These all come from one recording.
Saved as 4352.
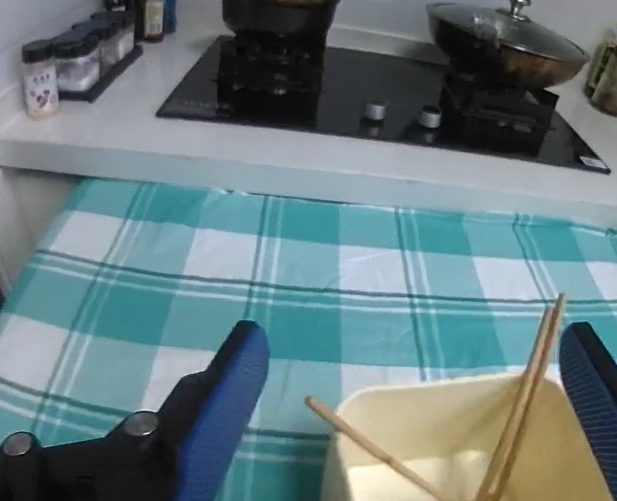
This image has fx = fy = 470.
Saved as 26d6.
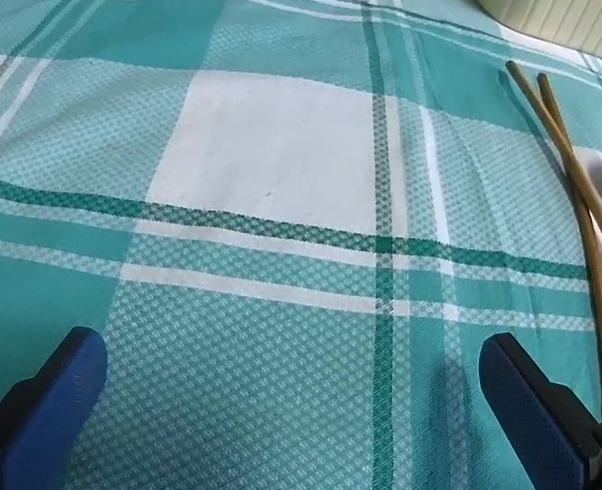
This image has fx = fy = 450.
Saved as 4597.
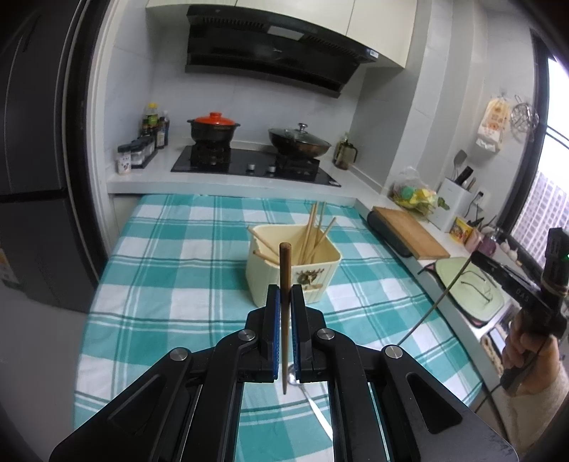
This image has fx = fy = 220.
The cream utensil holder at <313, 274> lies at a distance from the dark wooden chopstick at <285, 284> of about 0.286 m.
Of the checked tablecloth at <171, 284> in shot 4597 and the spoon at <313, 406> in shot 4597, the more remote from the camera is the checked tablecloth.
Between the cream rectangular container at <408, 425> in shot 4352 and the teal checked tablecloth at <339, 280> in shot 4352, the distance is 0.235 m.
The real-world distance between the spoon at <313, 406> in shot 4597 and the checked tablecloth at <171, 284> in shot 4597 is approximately 0.365 m.
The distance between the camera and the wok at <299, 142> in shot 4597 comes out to 0.907 m.
